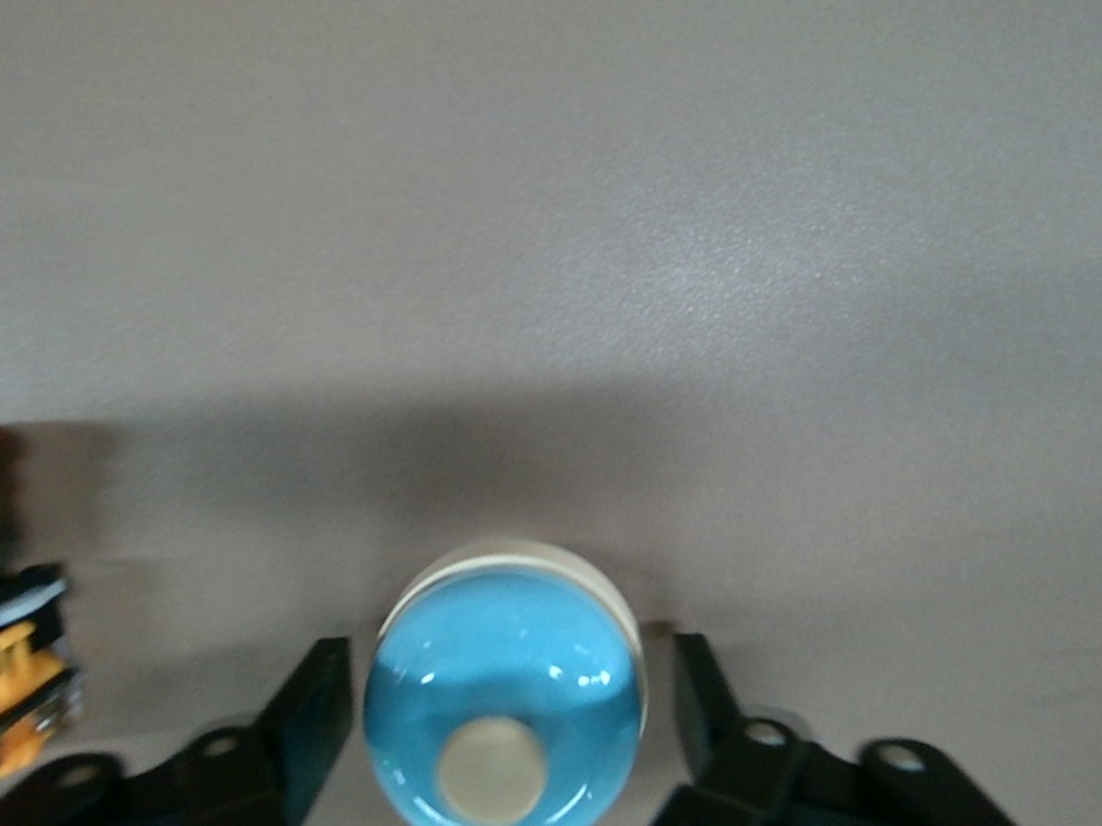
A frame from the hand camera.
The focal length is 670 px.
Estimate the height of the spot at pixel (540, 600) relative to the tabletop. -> 2.6 centimetres
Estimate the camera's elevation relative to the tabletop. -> 15.3 centimetres
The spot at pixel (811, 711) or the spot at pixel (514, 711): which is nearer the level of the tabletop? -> the spot at pixel (811, 711)
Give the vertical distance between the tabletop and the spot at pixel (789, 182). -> 0.0 centimetres
